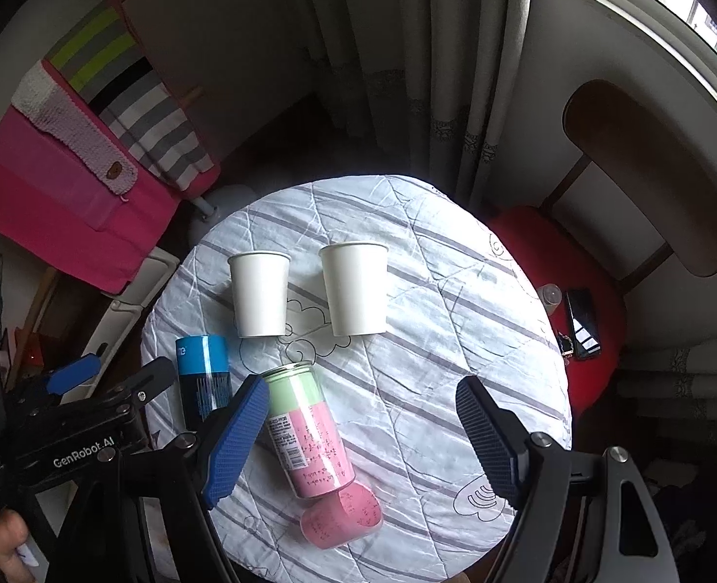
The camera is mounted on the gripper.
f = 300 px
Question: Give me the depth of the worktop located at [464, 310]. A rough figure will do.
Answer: 31 cm.

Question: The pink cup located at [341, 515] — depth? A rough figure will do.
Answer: 22 cm.

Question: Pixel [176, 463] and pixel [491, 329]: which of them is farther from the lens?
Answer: Pixel [491, 329].

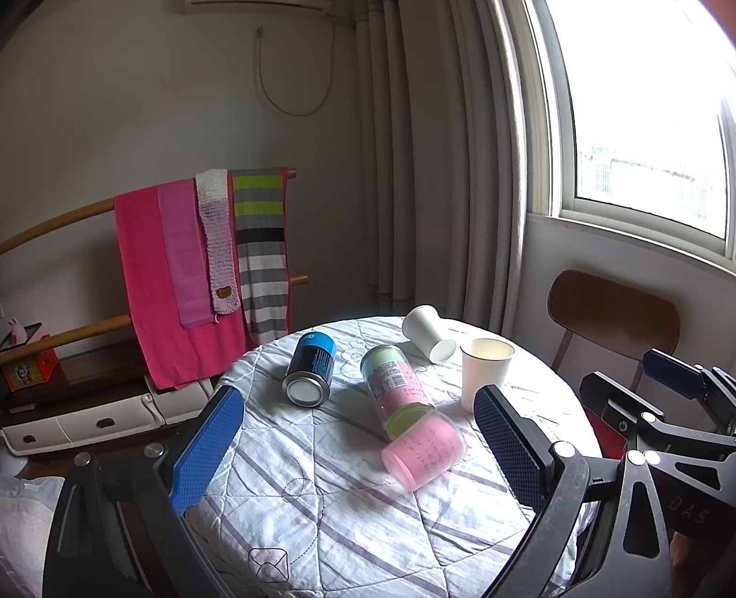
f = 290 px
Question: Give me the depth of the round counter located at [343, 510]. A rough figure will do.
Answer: 23 cm.

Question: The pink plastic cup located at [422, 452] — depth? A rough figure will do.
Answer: 24 cm.

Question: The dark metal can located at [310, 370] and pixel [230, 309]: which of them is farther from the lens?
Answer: Pixel [230, 309].

